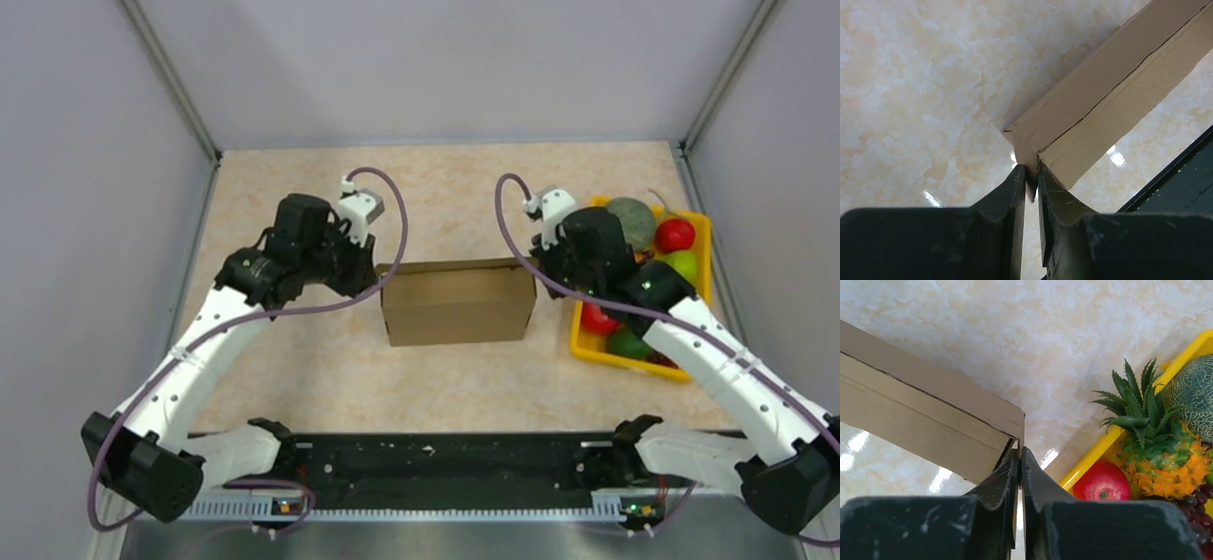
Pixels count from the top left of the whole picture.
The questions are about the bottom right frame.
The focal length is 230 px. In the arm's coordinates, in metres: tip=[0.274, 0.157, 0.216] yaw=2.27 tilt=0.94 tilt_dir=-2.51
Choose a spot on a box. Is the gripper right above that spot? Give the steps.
Box: pixel (909, 407)
Spot straight below the gripper: (1011, 443)
Gap right in the image ≈ -0.076 m
Gap up in the image ≈ 0.030 m
Image right, in the arm's axes = (cos(yaw), sin(yaw)) = (cos(2.27), sin(2.27)) = (-0.644, 0.765)
Image up, in the arm's axes = (-sin(yaw), cos(yaw)) = (-0.765, -0.644)
Move = gap right × image right + gap up × image up = -0.076 × (-0.644, 0.765) + 0.030 × (-0.765, -0.644) = (0.026, -0.077) m
Goal = tip + move = (0.274, 0.157) + (0.026, -0.077) = (0.300, 0.080) m
Distance to move = √(0.026² + (-0.077)²) = 0.081 m
Lined up (within 0.02 m)? 0.081 ≥ 0.02, so no
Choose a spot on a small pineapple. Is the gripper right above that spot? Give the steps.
Small pineapple: pixel (1157, 449)
Spot straight below the gripper: (1011, 443)
Gap right in the image ≈ 0.166 m
Gap up in the image ≈ -0.004 m
Image right, in the arm's axes = (cos(yaw), sin(yaw)) = (cos(2.27), sin(2.27)) = (-0.644, 0.765)
Image up, in the arm's axes = (-sin(yaw), cos(yaw)) = (-0.765, -0.644)
Move = gap right × image right + gap up × image up = 0.166 × (-0.644, 0.765) + (-0.004) × (-0.765, -0.644) = (-0.104, 0.130) m
Goal = tip + move = (0.274, 0.157) + (-0.104, 0.130) = (0.170, 0.287) m
Distance to move = √((-0.104)² + 0.130²) = 0.166 m
Lined up (within 0.02 m)? 0.166 ≥ 0.02, so no
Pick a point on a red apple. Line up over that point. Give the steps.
Red apple: pixel (1102, 483)
Spot straight below the gripper: (1011, 443)
Gap right in the image ≈ 0.114 m
Gap up in the image ≈ -0.049 m
Image right, in the arm's axes = (cos(yaw), sin(yaw)) = (cos(2.27), sin(2.27)) = (-0.644, 0.765)
Image up, in the arm's axes = (-sin(yaw), cos(yaw)) = (-0.765, -0.644)
Move = gap right × image right + gap up × image up = 0.114 × (-0.644, 0.765) + (-0.049) × (-0.765, -0.644) = (-0.036, 0.119) m
Goal = tip + move = (0.274, 0.157) + (-0.036, 0.119) = (0.238, 0.276) m
Distance to move = √((-0.036)² + 0.119²) = 0.124 m
Lined up to begin with (within 0.02 m)? 0.124 ≥ 0.02, so no
